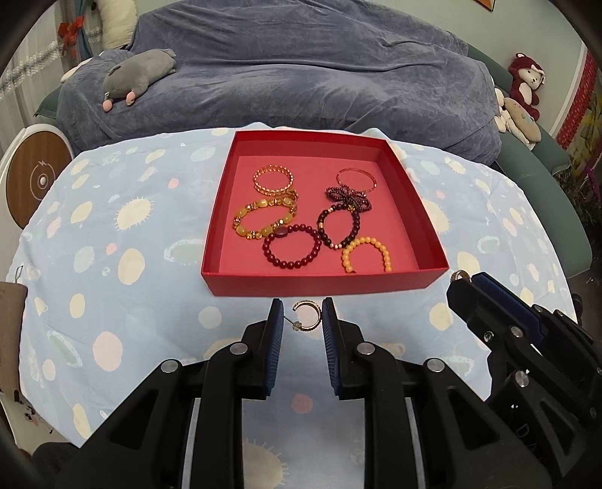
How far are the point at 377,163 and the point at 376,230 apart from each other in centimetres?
15.1

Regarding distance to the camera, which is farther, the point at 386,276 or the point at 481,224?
the point at 481,224

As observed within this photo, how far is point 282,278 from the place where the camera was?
0.618 ft

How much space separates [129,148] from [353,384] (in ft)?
1.784

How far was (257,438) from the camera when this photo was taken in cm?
14.6

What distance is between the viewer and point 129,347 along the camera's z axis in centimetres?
17.1

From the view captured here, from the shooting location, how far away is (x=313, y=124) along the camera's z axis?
77.9 cm

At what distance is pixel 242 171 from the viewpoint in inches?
12.82

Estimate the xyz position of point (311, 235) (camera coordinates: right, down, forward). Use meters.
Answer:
(0.011, -0.010, 0.272)

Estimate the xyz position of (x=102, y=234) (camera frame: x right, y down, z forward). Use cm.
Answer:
(-28.4, -1.4, 24.0)

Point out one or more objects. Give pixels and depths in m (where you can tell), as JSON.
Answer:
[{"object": "dark blue cover", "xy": [301, 68], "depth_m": 0.826}, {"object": "red box", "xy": [320, 284], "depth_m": 0.204}, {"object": "grey plush", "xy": [139, 73]}, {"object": "gold hoop earring", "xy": [309, 315]}]

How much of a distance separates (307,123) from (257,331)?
84.1 cm

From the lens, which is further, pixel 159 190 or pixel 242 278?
pixel 159 190

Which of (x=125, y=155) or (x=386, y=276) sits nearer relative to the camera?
(x=386, y=276)

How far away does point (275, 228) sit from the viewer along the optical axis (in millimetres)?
268

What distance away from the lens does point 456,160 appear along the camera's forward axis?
44.7 cm

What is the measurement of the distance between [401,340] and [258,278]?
0.517 feet

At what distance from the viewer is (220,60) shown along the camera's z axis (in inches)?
33.71
